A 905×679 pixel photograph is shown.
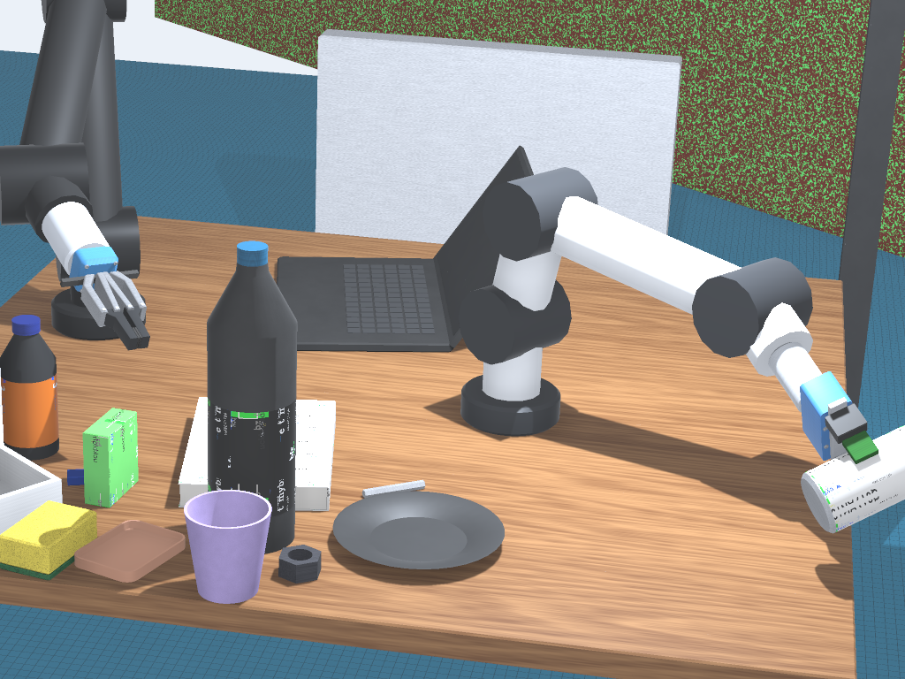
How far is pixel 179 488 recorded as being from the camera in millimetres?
2130

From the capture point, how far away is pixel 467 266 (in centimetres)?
265.1

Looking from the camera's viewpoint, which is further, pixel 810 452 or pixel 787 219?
pixel 787 219

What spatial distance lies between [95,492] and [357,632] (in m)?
0.361

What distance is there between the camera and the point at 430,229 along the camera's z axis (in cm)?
395.2

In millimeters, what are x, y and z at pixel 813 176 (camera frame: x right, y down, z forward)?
(947, -428, 5234)

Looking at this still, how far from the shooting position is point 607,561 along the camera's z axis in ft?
6.598

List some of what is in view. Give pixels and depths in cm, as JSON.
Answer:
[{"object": "sponge", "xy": [47, 539], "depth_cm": 192.9}, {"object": "plate", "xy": [418, 530], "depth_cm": 205.2}]

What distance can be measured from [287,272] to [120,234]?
31.8cm

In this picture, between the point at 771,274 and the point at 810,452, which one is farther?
the point at 810,452

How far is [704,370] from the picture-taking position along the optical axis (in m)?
2.503

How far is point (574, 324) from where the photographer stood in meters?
2.637

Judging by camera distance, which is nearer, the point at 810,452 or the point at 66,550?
the point at 66,550

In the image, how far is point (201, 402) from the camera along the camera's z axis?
227.6 centimetres

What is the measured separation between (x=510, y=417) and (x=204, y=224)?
2.804ft

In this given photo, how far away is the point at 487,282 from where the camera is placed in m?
2.529

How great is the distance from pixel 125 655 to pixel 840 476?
1.498 meters

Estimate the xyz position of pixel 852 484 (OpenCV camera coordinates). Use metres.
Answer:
(0.391, 0.141, 1.953)
